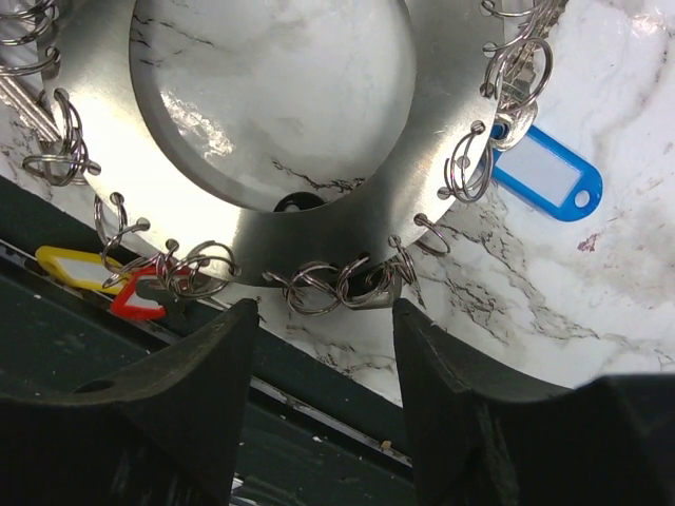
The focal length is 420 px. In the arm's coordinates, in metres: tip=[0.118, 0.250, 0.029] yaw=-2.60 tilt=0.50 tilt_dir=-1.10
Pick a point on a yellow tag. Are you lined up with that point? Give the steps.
Yellow tag: at (80, 269)
Spot straight below the gripper: (323, 299)
Gap right in the image ≈ -0.097 m
Gap up in the image ≈ 0.009 m
Image right, in the arm's axes = (cos(yaw), sin(yaw)) = (cos(-2.60), sin(-2.60)) = (-0.857, -0.516)
Image up, in the arm's axes = (-sin(yaw), cos(yaw)) = (0.516, -0.857)
Move = gap right × image right + gap up × image up = -0.097 × (-0.857, -0.516) + 0.009 × (0.516, -0.857) = (0.088, 0.042) m
Target = tip + move = (0.118, 0.250) + (0.088, 0.042) = (0.206, 0.292) m
Length of the move = √(0.088² + 0.042²) = 0.098 m
Lined up (within 0.02 m)? 0.098 ≥ 0.02, so no
